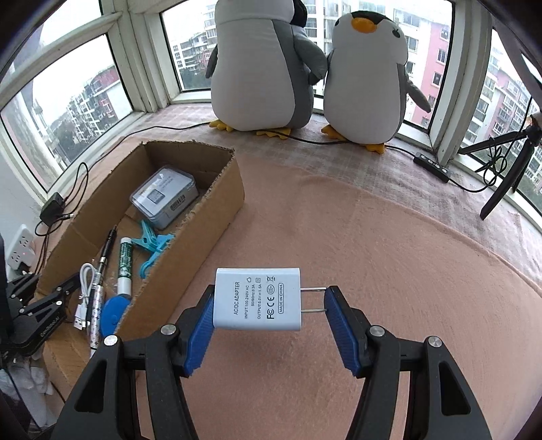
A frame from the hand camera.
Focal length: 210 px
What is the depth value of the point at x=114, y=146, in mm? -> 387mm
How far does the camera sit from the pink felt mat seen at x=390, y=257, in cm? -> 18.5cm
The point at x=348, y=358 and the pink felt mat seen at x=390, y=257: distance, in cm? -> 15.0cm
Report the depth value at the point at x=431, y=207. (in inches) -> 8.5in
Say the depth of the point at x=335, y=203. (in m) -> 0.225m
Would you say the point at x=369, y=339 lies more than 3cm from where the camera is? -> yes
